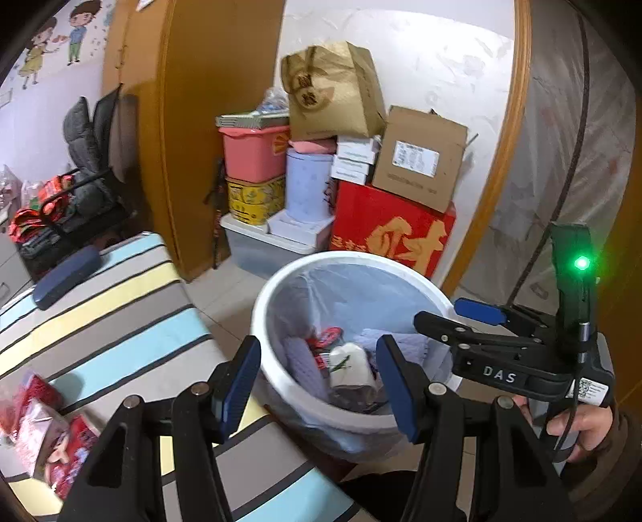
Query: Where along the depth axis is the point at (328, 147), counting from the camera? A rough figure will do. Tell me briefly.
Result: Around 73cm.
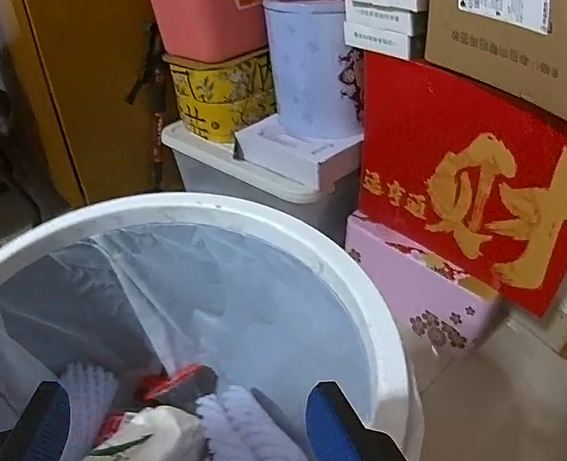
Query: Where along the depth axis is the point at (51, 321), counting from the camera? A rough figure will do. Tell me briefly.
Result: Around 25cm.
